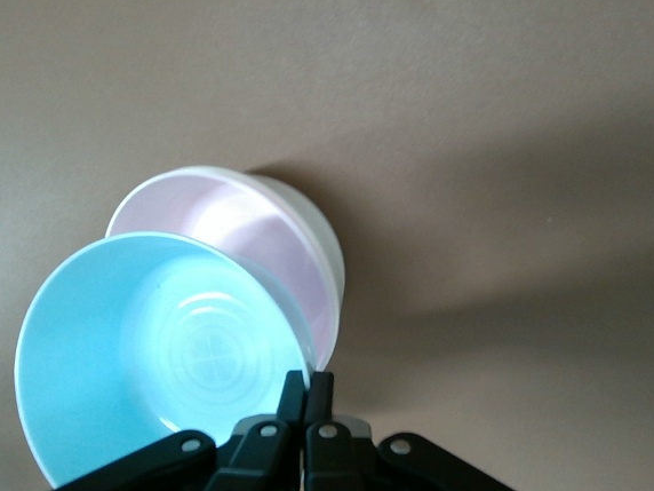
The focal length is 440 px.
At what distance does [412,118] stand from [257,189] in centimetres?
7.7

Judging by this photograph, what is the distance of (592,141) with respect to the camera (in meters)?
0.178

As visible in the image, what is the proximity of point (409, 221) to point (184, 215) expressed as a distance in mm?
113

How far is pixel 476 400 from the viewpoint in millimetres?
231

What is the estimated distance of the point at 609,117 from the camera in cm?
17.3

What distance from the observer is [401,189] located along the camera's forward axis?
21.1 cm

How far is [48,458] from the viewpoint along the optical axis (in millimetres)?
167

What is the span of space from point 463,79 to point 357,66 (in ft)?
0.158

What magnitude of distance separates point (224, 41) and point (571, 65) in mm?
159

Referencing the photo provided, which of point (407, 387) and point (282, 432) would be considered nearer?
point (282, 432)

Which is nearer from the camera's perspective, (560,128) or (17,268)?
(560,128)

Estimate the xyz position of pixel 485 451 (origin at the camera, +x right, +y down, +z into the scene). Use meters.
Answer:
(0.086, 0.112, 0.238)

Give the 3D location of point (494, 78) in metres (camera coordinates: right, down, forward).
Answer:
(0.071, -0.071, 0.184)

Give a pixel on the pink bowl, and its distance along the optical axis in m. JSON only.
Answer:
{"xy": [258, 230], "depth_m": 0.224}

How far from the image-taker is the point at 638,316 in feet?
0.626

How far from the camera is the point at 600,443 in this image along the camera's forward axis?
0.215 meters

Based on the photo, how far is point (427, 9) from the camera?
0.605 feet

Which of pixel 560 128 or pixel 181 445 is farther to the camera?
pixel 560 128
